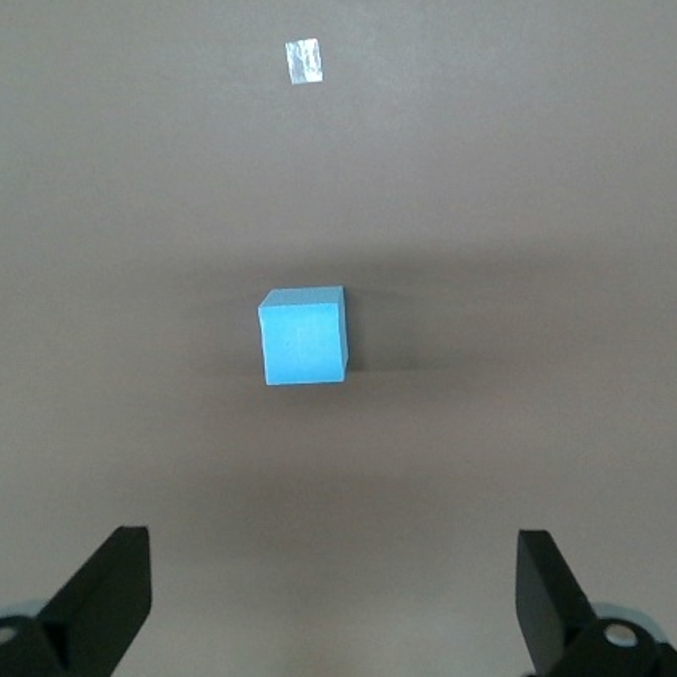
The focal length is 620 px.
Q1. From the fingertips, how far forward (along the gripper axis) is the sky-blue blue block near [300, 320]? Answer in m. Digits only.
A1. 0.286

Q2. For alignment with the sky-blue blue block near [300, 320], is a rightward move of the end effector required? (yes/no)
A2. No.

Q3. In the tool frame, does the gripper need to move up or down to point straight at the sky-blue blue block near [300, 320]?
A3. up

